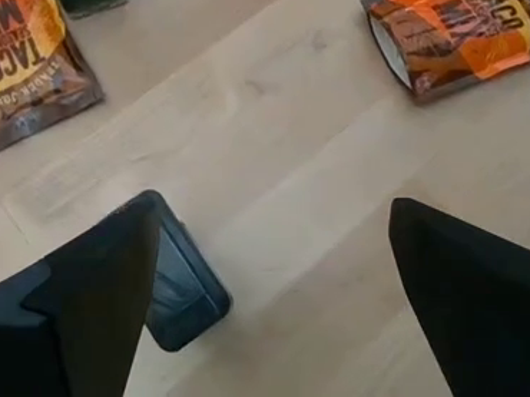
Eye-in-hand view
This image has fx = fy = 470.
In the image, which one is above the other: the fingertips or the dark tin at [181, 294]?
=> the fingertips
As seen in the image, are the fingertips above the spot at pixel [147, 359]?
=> yes
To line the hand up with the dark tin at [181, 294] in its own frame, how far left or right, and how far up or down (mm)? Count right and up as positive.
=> -27, -56
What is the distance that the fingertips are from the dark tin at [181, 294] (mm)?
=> 78
